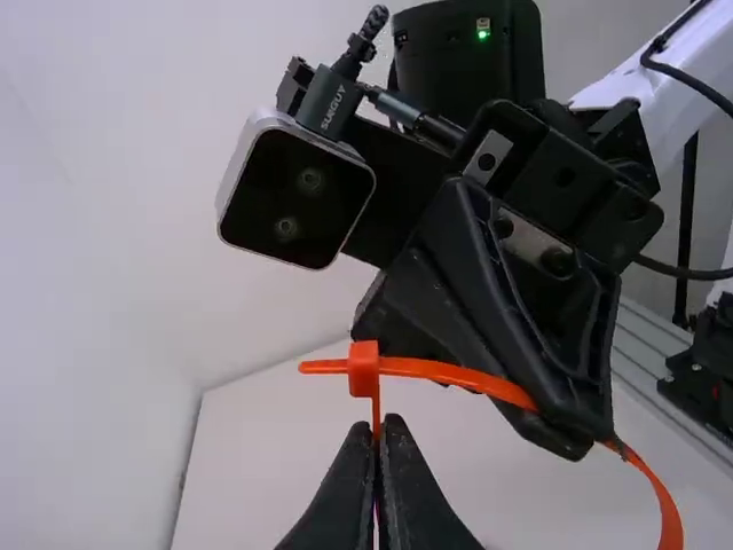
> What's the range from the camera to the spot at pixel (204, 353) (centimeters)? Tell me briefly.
I'd estimate 93.1 centimetres.
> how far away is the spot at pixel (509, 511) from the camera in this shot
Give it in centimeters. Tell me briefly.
It's 52.1 centimetres away.
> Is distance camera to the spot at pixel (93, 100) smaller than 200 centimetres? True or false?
true
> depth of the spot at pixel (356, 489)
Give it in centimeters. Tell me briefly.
6.4 centimetres.
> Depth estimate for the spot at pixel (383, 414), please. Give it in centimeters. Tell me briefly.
The camera is 73.4 centimetres from the spot at pixel (383, 414).
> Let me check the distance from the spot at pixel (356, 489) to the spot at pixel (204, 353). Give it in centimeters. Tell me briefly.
Looks like 94.6 centimetres.
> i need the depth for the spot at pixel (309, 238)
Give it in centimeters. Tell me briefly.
About 14.9 centimetres from the camera.
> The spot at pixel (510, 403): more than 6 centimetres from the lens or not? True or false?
true
